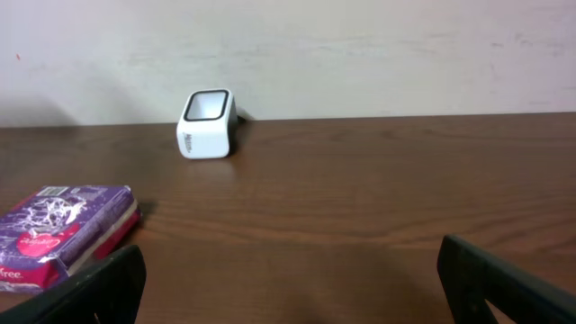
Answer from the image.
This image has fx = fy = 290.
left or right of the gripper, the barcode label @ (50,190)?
Left.
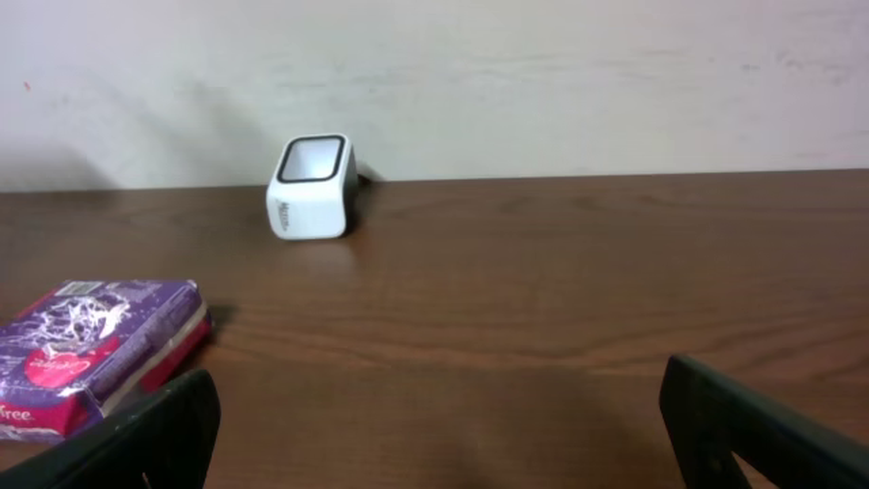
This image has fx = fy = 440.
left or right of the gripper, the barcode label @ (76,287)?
Left.
